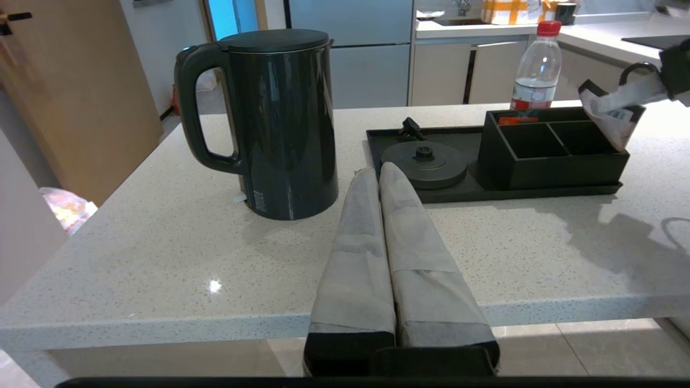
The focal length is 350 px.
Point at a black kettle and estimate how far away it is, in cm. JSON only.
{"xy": [280, 118], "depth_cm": 42.0}
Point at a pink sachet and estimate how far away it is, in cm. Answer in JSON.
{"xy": [606, 115], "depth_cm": 48.6}
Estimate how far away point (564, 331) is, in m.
1.308
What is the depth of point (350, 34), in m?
1.918
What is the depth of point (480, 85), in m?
2.150
